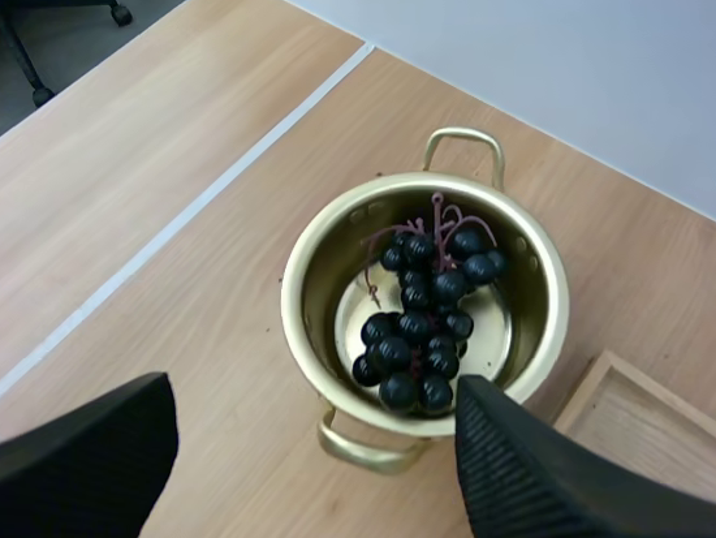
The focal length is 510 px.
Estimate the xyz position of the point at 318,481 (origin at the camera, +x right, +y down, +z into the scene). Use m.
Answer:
(-0.025, 0.134, 0.320)

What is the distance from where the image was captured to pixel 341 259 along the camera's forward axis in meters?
0.353

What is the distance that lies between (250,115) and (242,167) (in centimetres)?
6.1

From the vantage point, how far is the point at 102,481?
89 millimetres

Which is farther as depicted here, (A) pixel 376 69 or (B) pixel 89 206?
(A) pixel 376 69

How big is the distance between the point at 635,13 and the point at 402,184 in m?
0.174

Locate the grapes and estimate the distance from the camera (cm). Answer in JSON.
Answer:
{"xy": [425, 318], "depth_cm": 30.5}

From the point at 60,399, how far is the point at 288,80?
13.09 inches

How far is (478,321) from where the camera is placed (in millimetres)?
350

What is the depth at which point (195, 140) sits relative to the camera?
0.461 m

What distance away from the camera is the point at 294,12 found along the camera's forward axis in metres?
0.527

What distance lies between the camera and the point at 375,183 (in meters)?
0.332

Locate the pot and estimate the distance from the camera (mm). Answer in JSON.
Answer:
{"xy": [314, 284], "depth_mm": 330}

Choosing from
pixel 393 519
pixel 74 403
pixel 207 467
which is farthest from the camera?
pixel 74 403

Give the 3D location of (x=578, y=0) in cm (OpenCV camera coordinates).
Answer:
(14.1, -17.2, 31.3)

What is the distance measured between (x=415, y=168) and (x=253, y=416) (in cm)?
23.1

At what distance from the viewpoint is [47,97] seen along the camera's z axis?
1509 mm

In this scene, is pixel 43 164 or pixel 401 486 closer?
pixel 401 486

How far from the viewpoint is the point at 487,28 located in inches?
15.00
